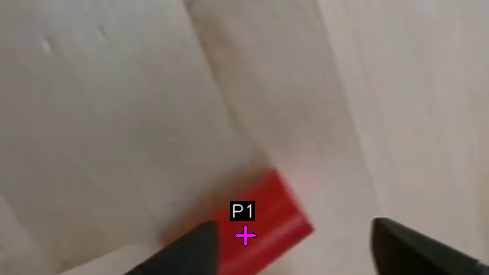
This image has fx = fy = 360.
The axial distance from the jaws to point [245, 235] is 20 millimetres.
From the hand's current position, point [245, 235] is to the left.
